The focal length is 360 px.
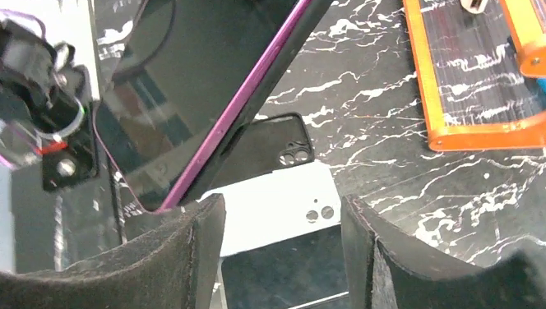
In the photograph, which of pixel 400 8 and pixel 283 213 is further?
pixel 400 8

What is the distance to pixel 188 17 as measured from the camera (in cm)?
14.4

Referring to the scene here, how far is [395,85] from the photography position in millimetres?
457

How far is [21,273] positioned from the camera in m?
0.419

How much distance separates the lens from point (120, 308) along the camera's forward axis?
0.062 m

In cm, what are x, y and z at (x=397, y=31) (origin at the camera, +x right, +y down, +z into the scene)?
(17.8, -17.6, 49.8)

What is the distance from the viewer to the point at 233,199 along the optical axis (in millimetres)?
414

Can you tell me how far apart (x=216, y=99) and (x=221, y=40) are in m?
0.022

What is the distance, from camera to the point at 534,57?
0.864 feet

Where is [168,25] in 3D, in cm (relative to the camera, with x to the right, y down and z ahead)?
(-4.3, -5.4, 15.1)

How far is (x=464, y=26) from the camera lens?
0.481m

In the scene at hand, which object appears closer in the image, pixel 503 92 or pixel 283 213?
pixel 283 213

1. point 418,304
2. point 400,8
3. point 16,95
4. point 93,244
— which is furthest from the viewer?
point 400,8

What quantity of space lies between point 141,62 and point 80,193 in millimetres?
355

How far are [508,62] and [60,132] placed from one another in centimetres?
58.9

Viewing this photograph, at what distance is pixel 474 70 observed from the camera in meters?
0.448

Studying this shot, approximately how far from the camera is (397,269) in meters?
0.067

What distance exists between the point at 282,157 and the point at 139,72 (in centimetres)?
28.2

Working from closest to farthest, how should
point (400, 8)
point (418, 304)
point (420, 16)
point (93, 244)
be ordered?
point (418, 304) < point (93, 244) < point (420, 16) < point (400, 8)

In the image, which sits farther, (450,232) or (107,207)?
(107,207)

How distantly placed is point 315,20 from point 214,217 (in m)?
0.077

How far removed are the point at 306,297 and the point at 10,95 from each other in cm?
37.4

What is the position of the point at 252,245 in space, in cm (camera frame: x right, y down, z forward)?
(-2.1, 9.8, 38.6)
